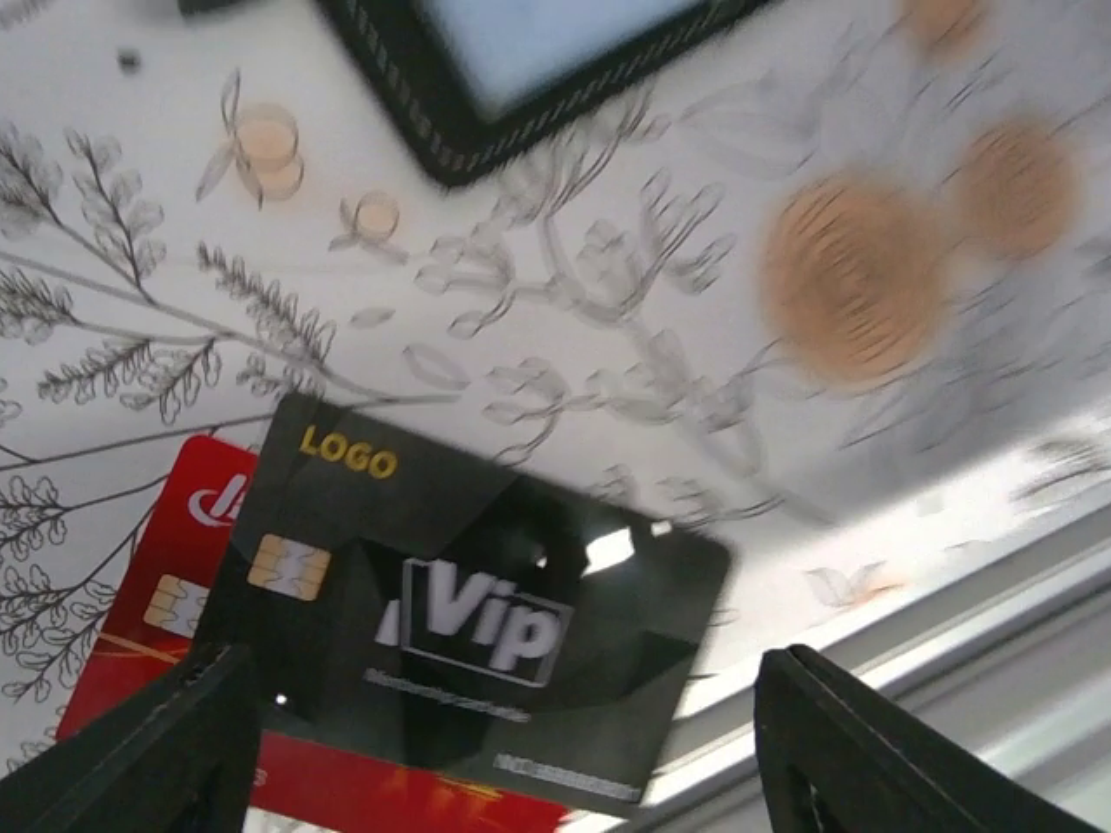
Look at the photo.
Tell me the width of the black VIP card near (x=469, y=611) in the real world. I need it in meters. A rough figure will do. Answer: approximately 0.05 m
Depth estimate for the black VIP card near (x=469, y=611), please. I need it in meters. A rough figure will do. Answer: approximately 0.13 m
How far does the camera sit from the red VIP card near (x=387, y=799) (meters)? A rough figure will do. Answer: approximately 0.13 m
